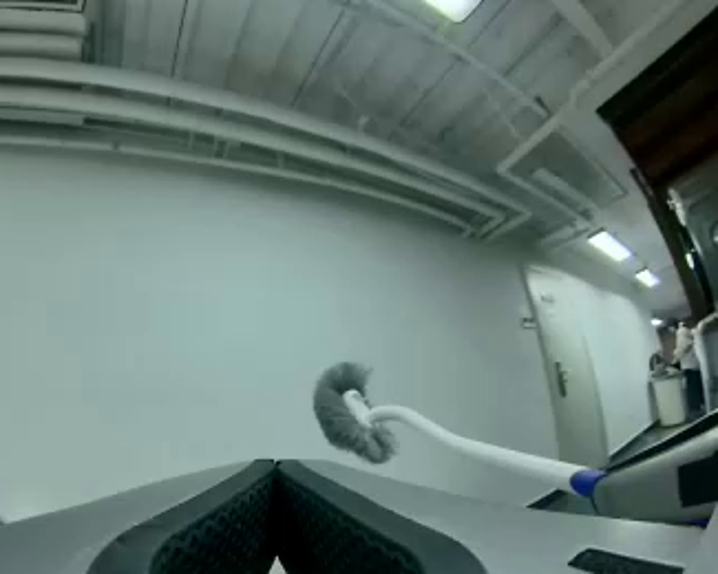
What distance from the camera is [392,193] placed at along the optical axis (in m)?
2.22

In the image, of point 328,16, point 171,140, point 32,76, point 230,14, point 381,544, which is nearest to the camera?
point 381,544

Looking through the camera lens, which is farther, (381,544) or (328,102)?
(328,102)

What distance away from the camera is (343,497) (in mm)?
82

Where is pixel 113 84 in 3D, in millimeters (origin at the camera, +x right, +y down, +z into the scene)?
(-974, -887, 1034)

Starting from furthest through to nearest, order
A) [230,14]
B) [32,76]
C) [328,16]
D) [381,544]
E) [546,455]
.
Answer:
[546,455] → [328,16] → [230,14] → [32,76] → [381,544]

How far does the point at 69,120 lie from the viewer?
3.812 ft

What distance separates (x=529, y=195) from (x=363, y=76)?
5.578 ft

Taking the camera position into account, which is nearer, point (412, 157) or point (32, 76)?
point (32, 76)

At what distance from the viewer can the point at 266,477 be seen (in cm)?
9.1

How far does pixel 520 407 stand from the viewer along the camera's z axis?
2.39 m

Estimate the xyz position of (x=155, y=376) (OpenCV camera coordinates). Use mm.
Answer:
(-780, 359, 1118)

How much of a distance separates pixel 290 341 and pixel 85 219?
3.705 ft

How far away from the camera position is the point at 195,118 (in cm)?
133.8

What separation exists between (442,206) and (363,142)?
101.7 centimetres

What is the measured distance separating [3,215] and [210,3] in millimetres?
1374

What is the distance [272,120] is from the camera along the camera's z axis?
145.5cm

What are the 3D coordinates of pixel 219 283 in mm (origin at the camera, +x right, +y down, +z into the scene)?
(-631, -18, 1439)

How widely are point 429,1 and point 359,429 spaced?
4.872ft

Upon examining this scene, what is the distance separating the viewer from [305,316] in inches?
64.36

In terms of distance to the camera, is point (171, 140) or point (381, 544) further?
point (171, 140)

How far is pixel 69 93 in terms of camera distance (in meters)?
1.00

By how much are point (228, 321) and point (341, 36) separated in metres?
1.52
